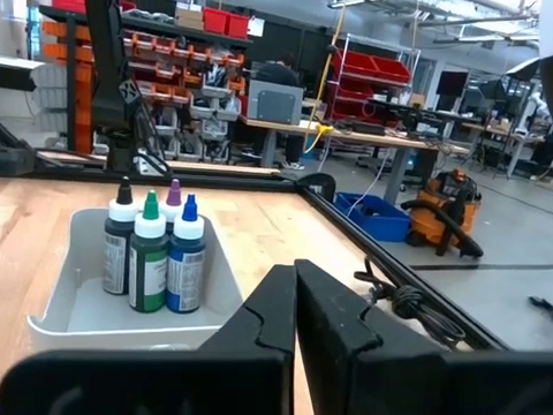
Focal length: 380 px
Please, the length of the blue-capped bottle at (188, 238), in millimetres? It comes to about 117 mm.
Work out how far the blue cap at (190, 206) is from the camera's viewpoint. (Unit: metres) It's 0.34 m away.
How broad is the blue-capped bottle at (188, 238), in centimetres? Approximately 3 cm.
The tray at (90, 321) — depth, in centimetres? Looks like 34 cm.
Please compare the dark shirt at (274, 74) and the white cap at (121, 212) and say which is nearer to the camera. Going with the white cap.
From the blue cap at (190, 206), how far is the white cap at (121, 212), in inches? Around 3 in, point to point.
